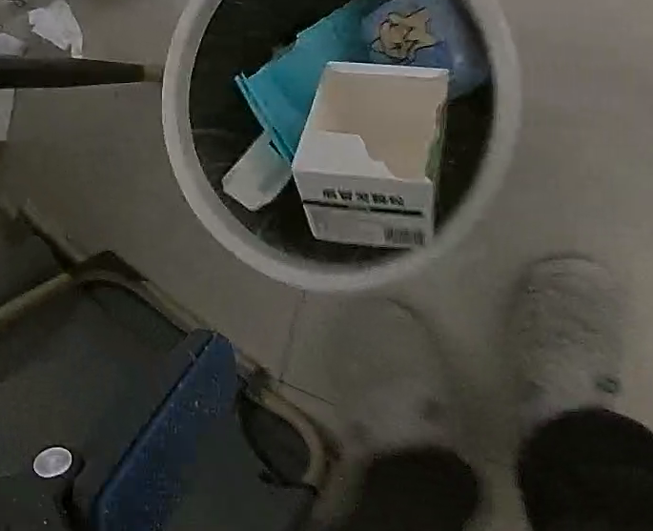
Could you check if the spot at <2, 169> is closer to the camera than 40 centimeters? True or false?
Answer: False.
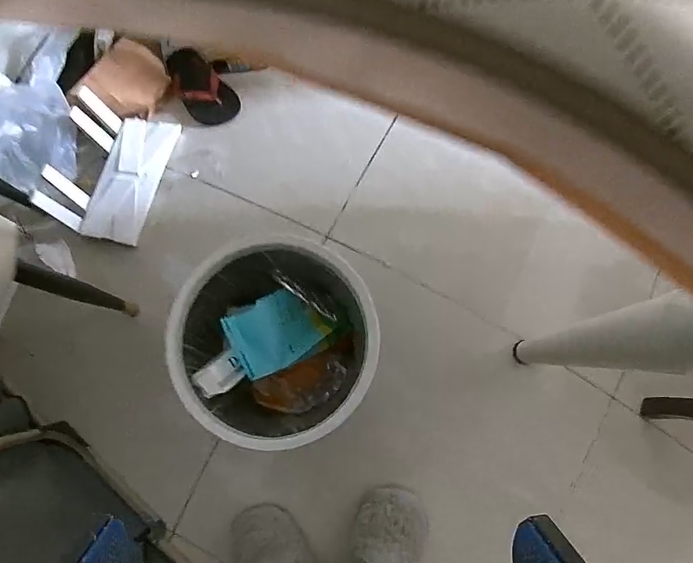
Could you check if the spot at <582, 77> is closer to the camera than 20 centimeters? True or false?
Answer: True.
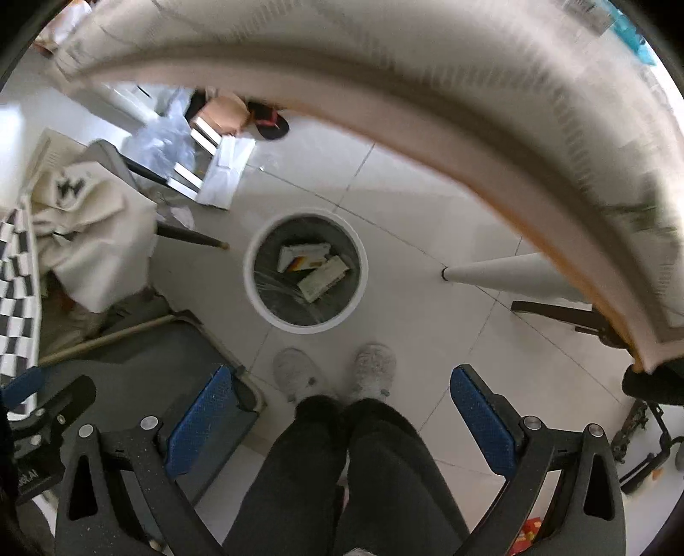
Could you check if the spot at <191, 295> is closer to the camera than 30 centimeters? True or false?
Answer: False.
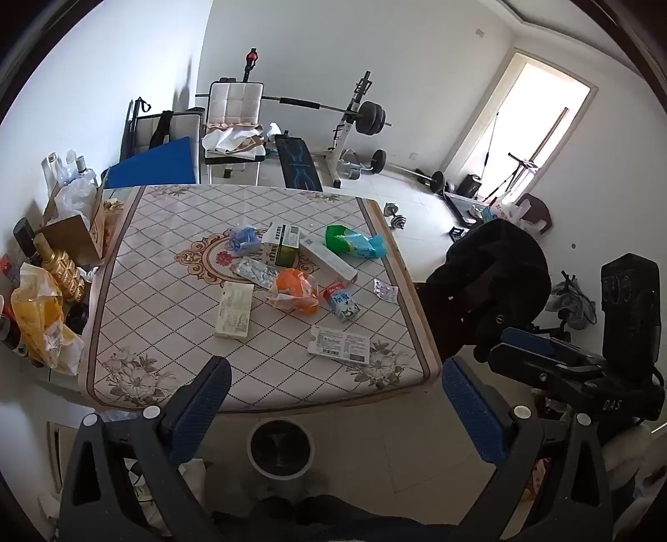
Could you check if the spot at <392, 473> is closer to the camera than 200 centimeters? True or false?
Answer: True.
